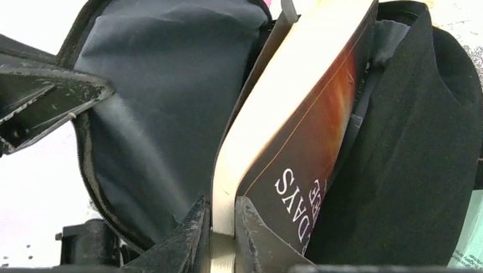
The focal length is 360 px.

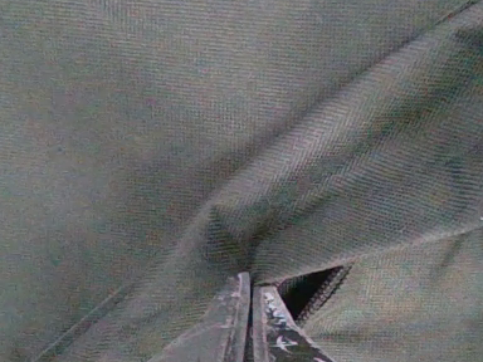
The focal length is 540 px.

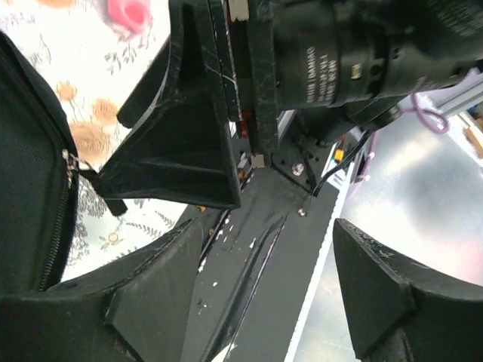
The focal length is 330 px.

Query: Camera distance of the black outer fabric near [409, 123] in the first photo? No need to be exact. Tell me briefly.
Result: Maybe 23 cm.
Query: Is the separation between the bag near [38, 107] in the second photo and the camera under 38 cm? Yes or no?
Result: yes
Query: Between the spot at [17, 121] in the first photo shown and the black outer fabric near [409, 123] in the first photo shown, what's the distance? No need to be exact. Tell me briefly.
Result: Close to 26 cm.
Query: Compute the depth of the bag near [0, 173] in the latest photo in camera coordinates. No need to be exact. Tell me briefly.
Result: Approximately 18 cm.
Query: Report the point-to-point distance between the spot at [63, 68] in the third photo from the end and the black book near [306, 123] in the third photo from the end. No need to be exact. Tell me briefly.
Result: Straight line: 16 cm.
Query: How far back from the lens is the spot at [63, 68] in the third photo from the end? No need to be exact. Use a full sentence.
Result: The camera is 23 cm from the spot at [63, 68] in the third photo from the end.
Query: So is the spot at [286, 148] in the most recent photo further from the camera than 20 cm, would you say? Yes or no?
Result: yes
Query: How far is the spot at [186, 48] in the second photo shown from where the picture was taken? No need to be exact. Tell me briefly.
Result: That's 16 cm.
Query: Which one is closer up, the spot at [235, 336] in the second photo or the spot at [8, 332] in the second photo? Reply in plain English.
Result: The spot at [235, 336] in the second photo, by the look of it.
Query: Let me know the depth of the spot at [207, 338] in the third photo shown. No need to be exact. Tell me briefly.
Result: 29 cm.
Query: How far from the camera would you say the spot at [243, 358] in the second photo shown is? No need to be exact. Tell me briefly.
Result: I'd say 9 cm.
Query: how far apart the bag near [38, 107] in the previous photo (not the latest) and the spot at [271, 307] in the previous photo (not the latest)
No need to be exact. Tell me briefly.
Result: Around 10 cm.
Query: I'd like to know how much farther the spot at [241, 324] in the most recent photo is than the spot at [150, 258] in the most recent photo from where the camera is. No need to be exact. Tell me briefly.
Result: It's 21 cm deeper.
